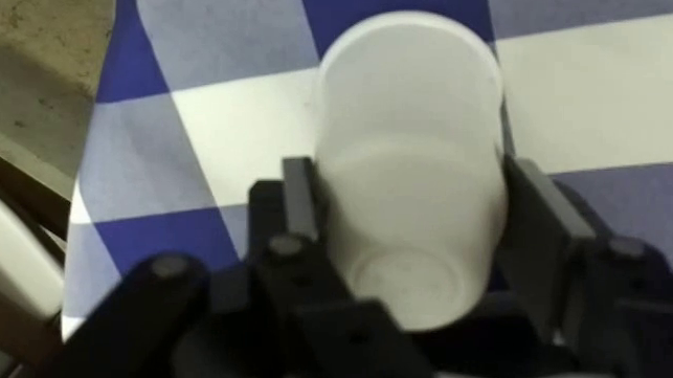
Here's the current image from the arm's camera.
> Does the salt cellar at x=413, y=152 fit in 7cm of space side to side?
yes
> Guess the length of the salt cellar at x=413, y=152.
Estimated 7.6cm.
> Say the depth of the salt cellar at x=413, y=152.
It's about 15.4cm away.
